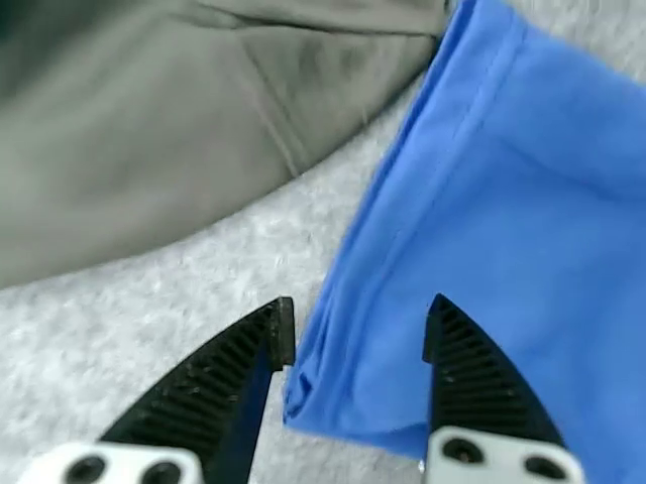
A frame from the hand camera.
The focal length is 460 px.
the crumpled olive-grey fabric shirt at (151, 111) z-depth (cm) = 14.7
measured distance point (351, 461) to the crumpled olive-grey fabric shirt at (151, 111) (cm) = 15.4
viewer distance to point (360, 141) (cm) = 15.7
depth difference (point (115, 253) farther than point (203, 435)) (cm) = 7.9
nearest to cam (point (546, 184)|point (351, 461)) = point (546, 184)
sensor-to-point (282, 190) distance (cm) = 16.0
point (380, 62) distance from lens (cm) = 14.8
